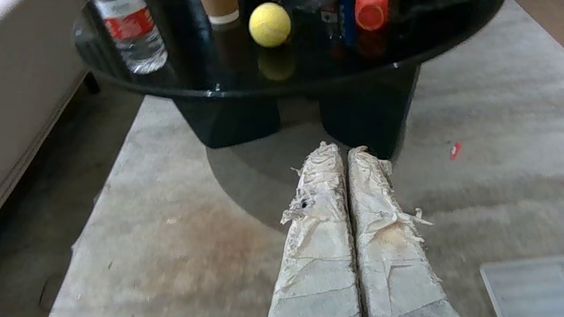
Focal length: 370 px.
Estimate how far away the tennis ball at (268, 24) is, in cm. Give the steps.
Physical size ~ 6.4 cm
Edge pixels: (249, 24), (290, 24)
Size in the image = 290 - 249 = 41 px
Depth = focal length * physical size / size in the image = 370 * 6.4 / 41 = 57.8 cm
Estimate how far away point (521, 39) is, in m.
1.33
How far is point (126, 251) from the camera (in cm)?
89.1
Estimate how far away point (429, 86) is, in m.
1.20
